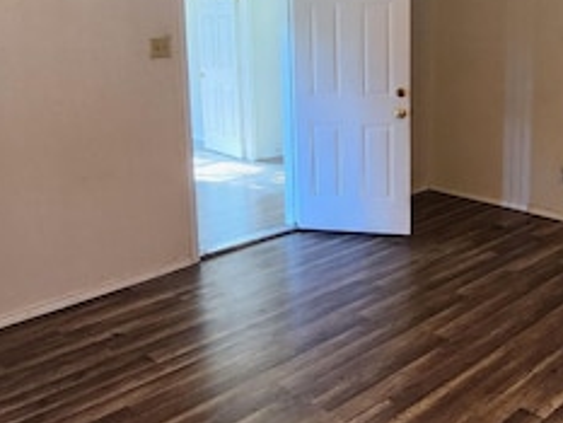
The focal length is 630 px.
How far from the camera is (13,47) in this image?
3.10 metres

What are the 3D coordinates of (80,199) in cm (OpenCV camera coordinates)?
(-101, -9, 347)

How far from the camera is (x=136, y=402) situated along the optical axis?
8.67 ft

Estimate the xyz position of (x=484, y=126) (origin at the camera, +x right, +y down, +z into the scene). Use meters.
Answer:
(1.60, -0.67, 4.71)

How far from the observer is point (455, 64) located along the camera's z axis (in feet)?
15.8

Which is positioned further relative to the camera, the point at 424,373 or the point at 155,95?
the point at 155,95

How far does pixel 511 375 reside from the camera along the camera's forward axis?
8.40 ft

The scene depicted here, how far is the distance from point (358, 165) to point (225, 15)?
3.38 meters

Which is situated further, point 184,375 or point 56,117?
point 56,117

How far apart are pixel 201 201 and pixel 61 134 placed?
2.05 m

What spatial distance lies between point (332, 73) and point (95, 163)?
1595mm

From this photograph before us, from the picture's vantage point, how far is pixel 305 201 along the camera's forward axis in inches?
174

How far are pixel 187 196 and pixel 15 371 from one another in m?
1.28

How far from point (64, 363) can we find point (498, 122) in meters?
3.30

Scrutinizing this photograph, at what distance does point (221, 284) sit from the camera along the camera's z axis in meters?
3.67

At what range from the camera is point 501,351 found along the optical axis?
2737 mm

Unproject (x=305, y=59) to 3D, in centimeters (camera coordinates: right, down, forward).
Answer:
(18, -103, 413)

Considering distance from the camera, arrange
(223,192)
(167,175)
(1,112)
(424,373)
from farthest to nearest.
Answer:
(223,192)
(167,175)
(1,112)
(424,373)

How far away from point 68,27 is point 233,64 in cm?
386

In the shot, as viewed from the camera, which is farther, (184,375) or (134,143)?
(134,143)

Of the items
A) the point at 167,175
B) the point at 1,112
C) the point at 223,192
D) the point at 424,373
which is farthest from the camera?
the point at 223,192

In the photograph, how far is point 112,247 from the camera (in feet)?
11.9

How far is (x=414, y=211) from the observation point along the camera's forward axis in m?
4.76
